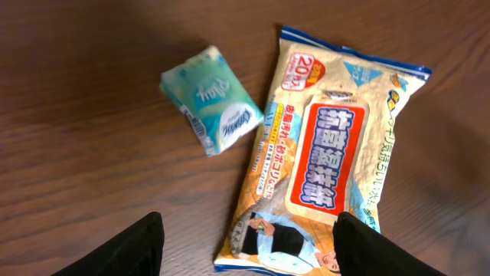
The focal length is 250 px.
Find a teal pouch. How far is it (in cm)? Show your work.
Location: (201, 85)
Edges: (184, 62), (237, 138)
Apparent size = sqrt((237 - 184)^2 + (138 - 62)^2) = 93 px
Real size: about 6.9 cm
Distance from the camera = focal length * real size / apparent size = 250 * 6.9 / 93 = 18.5 cm
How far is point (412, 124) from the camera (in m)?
0.303
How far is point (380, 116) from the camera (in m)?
0.179
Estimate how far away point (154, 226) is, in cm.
8.7
